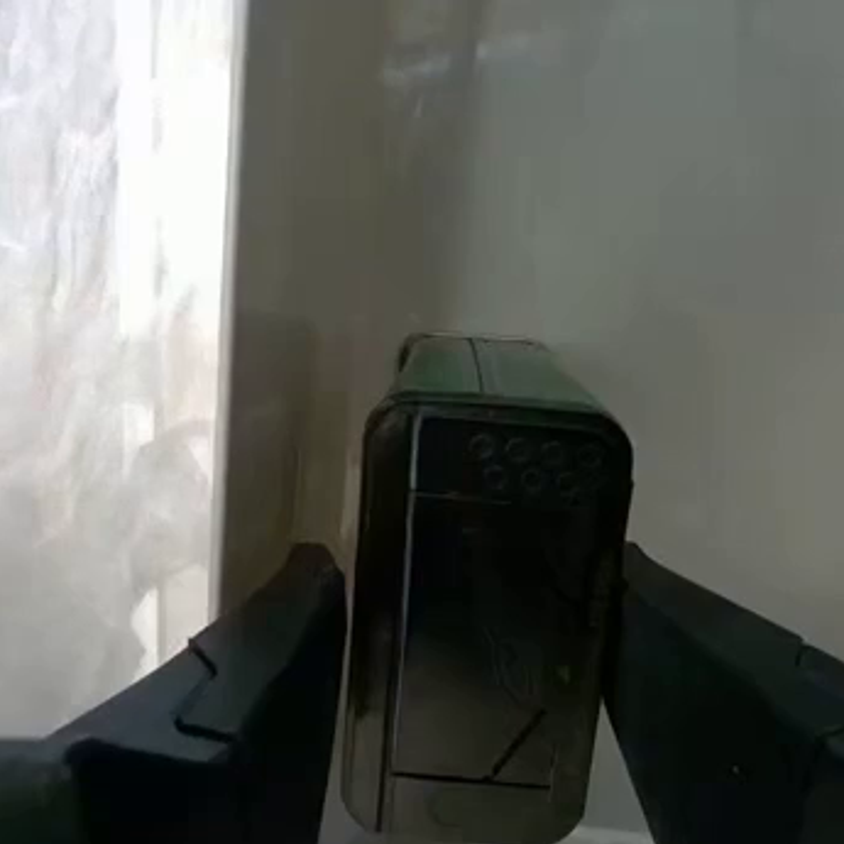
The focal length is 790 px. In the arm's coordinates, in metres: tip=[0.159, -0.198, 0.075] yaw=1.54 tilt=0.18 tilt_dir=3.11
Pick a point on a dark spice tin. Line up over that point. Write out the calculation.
Dark spice tin: pixel (483, 615)
Where the gripper would land: (464, 586)
Offset right in the image ≈ 0.001 m
Offset up in the image ≈ 0.004 m
Image right, in the arm's axes = (cos(yaw), sin(yaw)) = (cos(1.54), sin(1.54)) = (0.031, 1.000)
Image up, in the arm's axes = (-sin(yaw), cos(yaw)) = (-1.000, 0.031)
Move = offset right × image right + offset up × image up = 0.001 × (0.031, 1.000) + 0.004 × (-1.000, 0.031) = (-0.004, 0.001) m
Goal = tip + move = (0.159, -0.198) + (-0.004, 0.001) = (0.155, -0.197) m
Distance to move = √((-0.004)² + 0.001²) = 0.004 m
Lined up already (within 0.02 m)? 0.004 < 0.02, so yes
